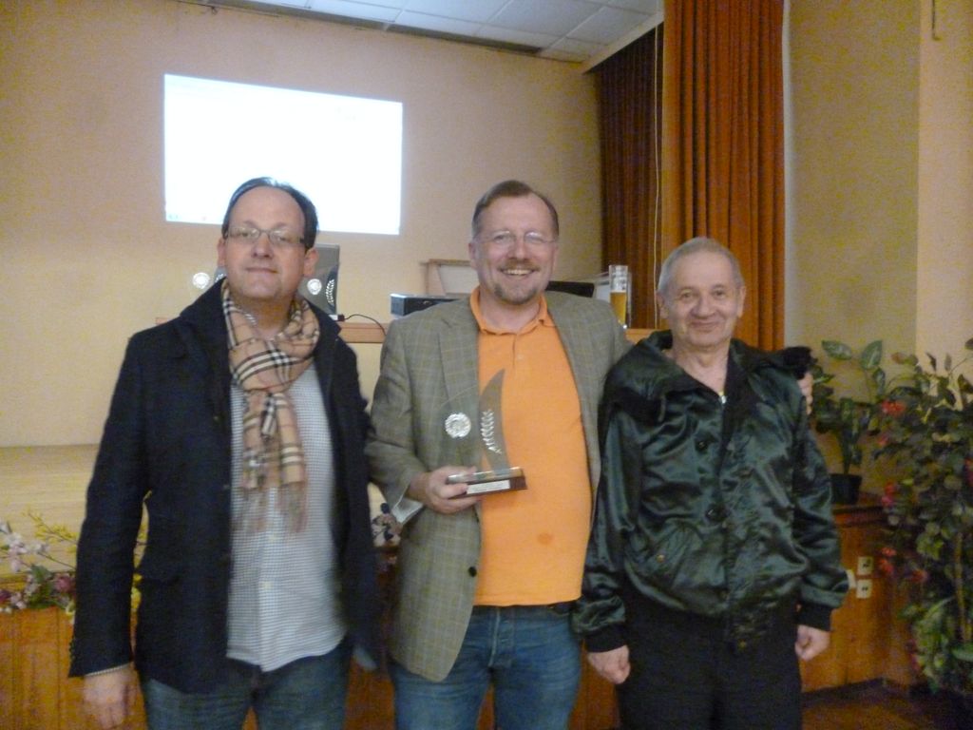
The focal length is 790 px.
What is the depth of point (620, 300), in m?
2.922
